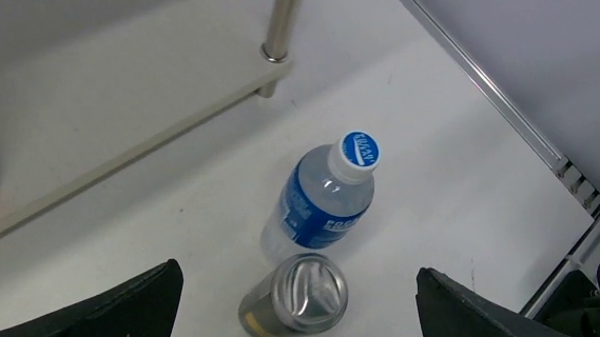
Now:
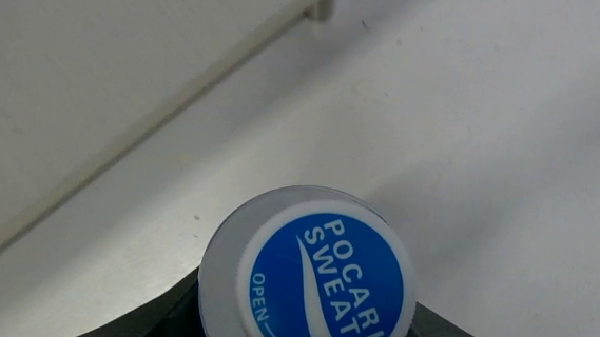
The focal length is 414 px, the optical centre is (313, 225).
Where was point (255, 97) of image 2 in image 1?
[224, 137]
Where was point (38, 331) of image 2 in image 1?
[44, 291]
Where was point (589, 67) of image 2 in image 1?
[422, 138]
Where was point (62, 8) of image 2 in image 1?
[113, 63]
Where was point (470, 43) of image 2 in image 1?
[356, 119]
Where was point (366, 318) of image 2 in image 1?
moved
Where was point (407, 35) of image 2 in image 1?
[319, 111]
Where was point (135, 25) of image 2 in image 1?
[162, 78]
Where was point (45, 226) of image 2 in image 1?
[58, 211]
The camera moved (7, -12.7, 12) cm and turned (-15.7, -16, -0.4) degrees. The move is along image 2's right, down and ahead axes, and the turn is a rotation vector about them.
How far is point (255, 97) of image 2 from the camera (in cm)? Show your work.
Match in image 1: (224, 137)
Lens distortion: small
With the camera's turn undone = (224, 137) rotated by (15.7, 16, 0.4) degrees = (340, 10)
Shift in y = 10 − 97 = -87 px
Pixels from centre = 10 − 225 = -215 px
Depth = (focal length × move down − pixels from centre × move ahead) / shift = (414 × (-12.7) − (-215) × 12) / (-87) = (-5257.8 − (-2580)) / (-87) = -2677.8 / (-87) = 30.8 cm
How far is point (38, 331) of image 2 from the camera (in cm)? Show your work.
Match in image 1: (44, 291)
Lens distortion: small
With the camera's turn undone = (44, 291) rotated by (15.7, 16, 0.4) degrees = (187, 174)
Shift in y = 174 − 331 = -157 px
Pixels from centre = 174 − 225 = -51 px
Depth = (focal length × move down − pixels from centre × move ahead) / shift = (414 × (-12.7) − (-51) × 12) / (-157) = (-5257.8 − (-612)) / (-157) = -4645.8 / (-157) = 29.6 cm
